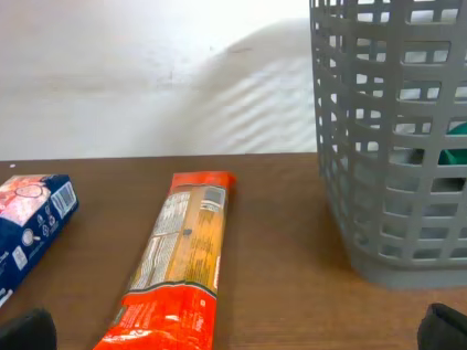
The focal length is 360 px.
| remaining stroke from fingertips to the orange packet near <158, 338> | 11.9 cm |
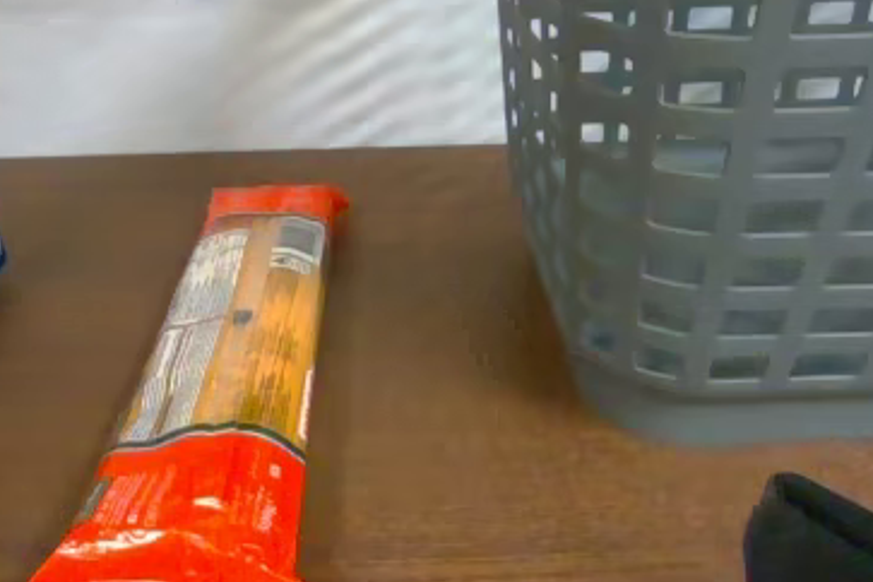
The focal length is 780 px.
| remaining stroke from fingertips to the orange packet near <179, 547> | 11.9 cm |
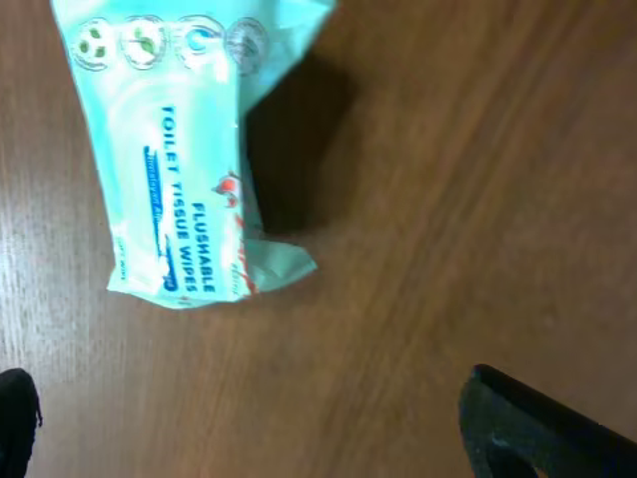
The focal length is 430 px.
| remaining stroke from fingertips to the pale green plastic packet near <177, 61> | 5.3 cm |
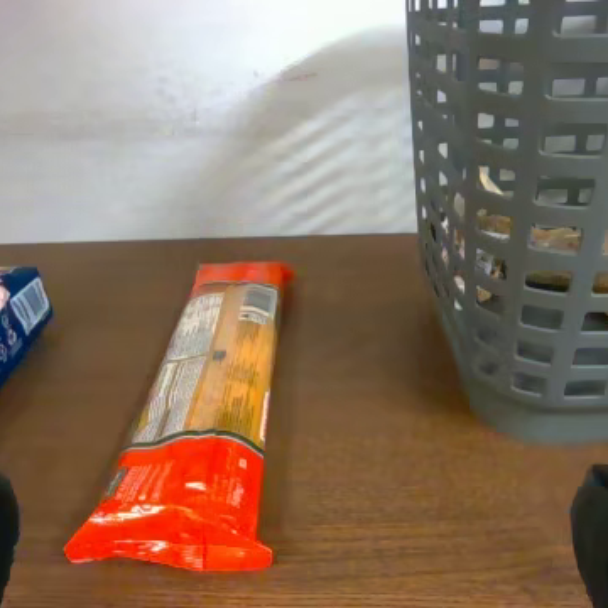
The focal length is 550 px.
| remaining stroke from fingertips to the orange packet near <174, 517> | 11.9 cm |
